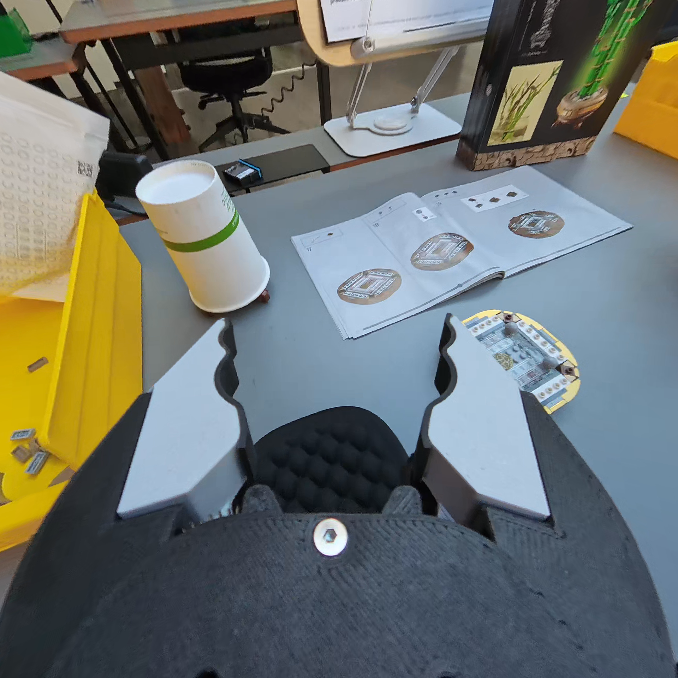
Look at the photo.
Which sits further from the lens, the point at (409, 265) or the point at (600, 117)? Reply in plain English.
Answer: The point at (600, 117) is deeper.
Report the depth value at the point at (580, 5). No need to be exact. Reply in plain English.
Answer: The camera is 31 cm from the point at (580, 5).
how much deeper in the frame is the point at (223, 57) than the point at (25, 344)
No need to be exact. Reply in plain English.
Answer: It's 151 cm farther away.
